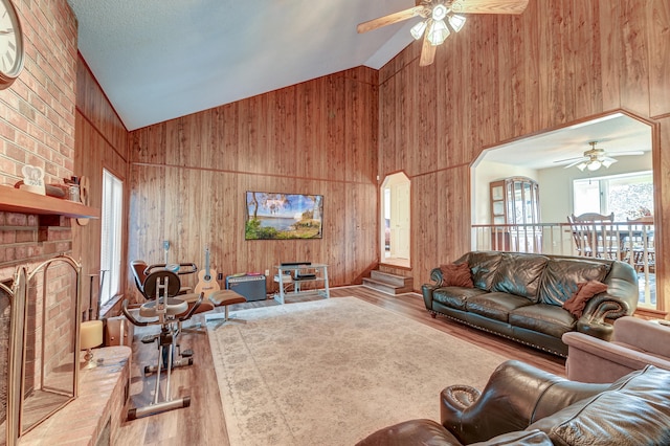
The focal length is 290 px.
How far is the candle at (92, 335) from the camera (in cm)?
193.3
